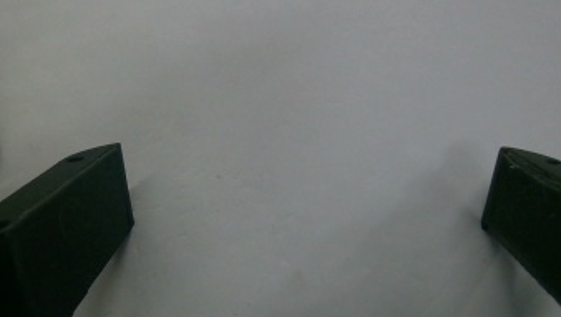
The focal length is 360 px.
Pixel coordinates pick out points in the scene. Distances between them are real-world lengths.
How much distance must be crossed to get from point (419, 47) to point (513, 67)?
0.105 ft

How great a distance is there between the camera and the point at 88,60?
0.12m

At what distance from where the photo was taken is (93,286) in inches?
3.45

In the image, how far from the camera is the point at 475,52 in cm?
12.2

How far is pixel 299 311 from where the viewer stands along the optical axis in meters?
0.09

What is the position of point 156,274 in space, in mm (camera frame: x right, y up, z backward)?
(-31, -29, -89)

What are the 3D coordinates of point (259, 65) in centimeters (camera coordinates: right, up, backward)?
(-0.7, 3.0, -11.8)

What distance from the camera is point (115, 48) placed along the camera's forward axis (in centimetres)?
11.9

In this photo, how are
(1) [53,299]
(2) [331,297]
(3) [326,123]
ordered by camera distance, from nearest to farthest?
(1) [53,299] < (2) [331,297] < (3) [326,123]

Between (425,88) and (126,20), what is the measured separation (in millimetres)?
102

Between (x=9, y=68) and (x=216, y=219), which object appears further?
(x=9, y=68)

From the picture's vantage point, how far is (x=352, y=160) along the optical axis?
0.10 meters

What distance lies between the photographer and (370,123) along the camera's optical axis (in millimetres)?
109

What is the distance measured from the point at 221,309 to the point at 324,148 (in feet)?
0.17

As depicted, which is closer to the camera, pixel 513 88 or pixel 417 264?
pixel 417 264

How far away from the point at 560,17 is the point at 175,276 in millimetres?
157

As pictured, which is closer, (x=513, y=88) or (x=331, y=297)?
(x=331, y=297)

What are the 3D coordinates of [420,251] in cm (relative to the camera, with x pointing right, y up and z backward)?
(3.6, -2.4, -9.2)

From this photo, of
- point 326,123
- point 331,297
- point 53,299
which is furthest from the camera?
point 326,123

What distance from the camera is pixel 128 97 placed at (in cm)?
11.2

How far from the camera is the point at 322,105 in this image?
111 mm

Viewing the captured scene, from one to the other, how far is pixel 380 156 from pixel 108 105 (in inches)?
3.26

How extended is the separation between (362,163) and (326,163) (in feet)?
0.03
